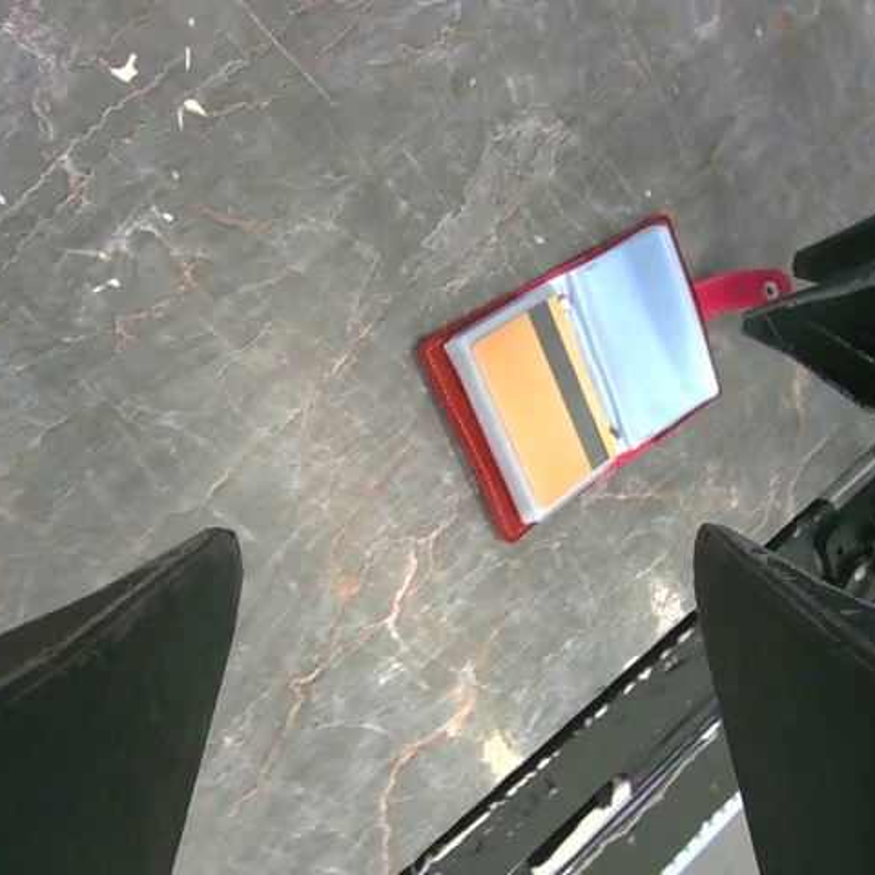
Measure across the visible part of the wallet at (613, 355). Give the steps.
Actual size ≈ 10.3 cm
Edge pixels: (563, 265), (660, 437)
Apparent size = √((660 - 563)² + (437 - 265)²) = 197 px
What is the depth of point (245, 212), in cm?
30.4
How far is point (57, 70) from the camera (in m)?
0.269
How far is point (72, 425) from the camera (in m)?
0.281
